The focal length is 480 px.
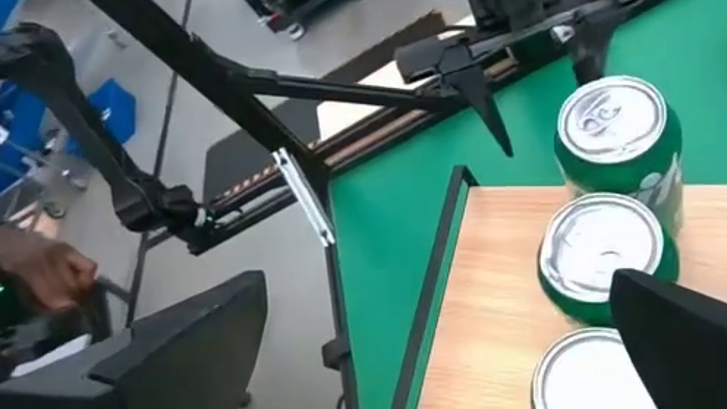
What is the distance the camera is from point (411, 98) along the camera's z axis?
648mm

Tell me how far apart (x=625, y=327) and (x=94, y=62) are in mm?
4763

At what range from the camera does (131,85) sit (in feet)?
12.60

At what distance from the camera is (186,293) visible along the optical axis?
7.193 ft

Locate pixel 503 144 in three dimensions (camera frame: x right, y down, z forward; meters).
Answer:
(0.107, -0.046, 0.355)

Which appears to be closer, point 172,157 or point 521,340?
point 521,340

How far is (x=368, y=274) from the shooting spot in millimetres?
620

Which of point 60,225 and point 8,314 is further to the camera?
point 60,225

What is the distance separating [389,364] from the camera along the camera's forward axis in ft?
1.78

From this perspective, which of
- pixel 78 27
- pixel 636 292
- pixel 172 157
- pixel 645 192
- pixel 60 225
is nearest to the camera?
pixel 636 292

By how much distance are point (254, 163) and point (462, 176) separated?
210.9 cm

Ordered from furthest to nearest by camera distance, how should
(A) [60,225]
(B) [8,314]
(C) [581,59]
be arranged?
(A) [60,225]
(B) [8,314]
(C) [581,59]

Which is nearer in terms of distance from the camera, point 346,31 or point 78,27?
point 346,31

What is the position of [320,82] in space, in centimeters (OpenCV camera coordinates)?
(-5.4, -15.6, 61.2)

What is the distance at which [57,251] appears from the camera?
57.4cm

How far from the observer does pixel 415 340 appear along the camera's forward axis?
340 mm

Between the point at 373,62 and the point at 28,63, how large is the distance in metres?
1.85

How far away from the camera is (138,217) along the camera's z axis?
2.350 ft

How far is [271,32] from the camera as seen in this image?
300.0 cm

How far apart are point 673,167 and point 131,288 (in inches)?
103.72

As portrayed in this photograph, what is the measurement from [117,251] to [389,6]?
6.613 ft

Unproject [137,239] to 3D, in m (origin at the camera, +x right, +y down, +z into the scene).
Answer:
(-1.248, 0.195, 2.671)

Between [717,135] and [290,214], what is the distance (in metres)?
1.73
